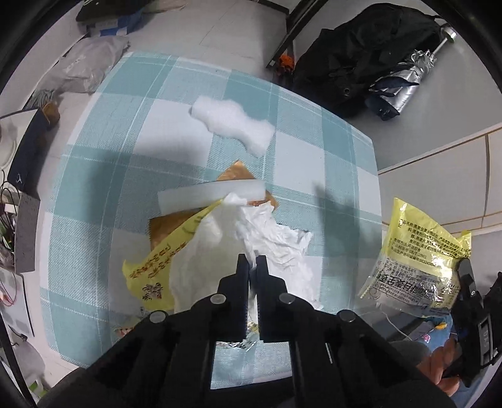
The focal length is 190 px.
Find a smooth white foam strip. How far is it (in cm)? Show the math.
Position in the image: (201, 196)
Opposite edges: (158, 202), (266, 188)
Span in pixels = √((266 − 158)² + (202 − 188)²) = 109 px
True span ≈ 9.4 cm
Depth = focal length × true span / span in pixels = 190 × 9.4 / 109 = 16.4 cm
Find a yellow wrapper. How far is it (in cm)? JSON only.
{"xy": [157, 267], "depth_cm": 11.4}
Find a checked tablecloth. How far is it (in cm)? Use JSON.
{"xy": [125, 157], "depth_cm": 14.3}
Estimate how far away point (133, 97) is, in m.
0.150
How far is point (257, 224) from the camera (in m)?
0.139
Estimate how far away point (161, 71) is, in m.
0.165
